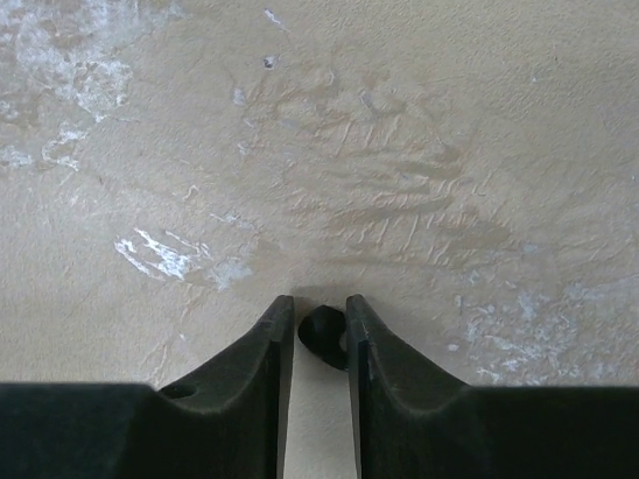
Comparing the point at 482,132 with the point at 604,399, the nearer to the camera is the point at 604,399.
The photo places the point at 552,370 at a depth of 6.0 in.
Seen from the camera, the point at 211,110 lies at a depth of 5.7 in.
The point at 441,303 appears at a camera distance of 5.9 in.
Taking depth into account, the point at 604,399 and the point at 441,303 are 4.7 in apart.
